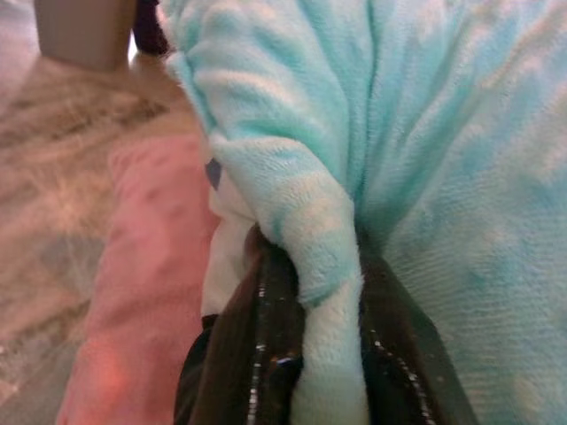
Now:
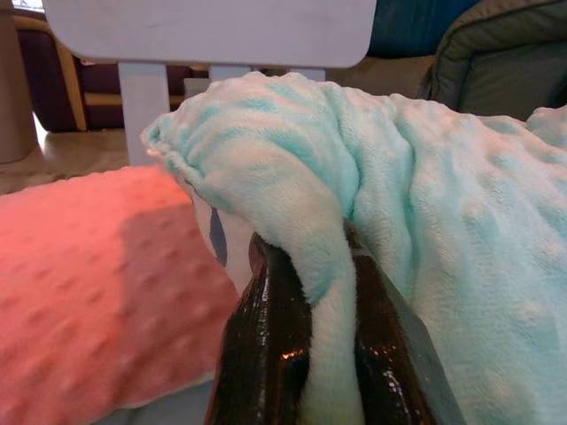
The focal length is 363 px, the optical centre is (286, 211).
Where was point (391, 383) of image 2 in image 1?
on the gripper
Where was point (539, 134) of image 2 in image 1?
out of view
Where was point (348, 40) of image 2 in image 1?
out of view
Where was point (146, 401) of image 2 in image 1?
out of view
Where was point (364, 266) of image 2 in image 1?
on the gripper
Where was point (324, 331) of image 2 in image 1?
moved
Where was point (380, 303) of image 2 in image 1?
on the gripper
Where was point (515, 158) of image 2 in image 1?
out of view
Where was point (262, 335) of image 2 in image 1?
on the gripper
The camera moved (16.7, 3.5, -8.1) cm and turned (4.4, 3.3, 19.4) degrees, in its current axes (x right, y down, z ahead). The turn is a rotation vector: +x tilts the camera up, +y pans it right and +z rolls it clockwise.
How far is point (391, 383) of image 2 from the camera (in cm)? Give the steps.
Match in image 1: it moves with the camera, so can't triangulate
Depth ≈ 5.5 cm
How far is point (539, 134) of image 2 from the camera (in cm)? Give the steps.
Match in image 1: out of view, so can't triangulate
Depth ≈ 17.1 cm
